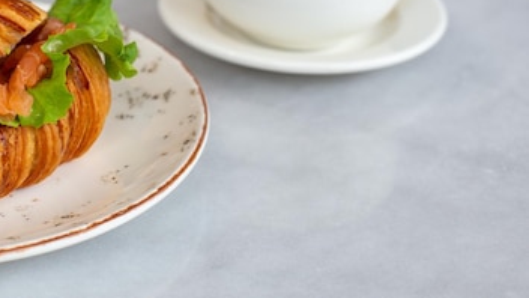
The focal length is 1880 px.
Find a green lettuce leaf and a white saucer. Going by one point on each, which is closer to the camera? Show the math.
Green lettuce leaf: at (44, 92), depth ≈ 78.2 cm
White saucer: at (338, 59), depth ≈ 93.5 cm
Compare the depths: 78.2 < 93.5
Closer: green lettuce leaf
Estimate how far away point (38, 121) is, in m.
0.781
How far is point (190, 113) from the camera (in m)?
0.836
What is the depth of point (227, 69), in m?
0.959
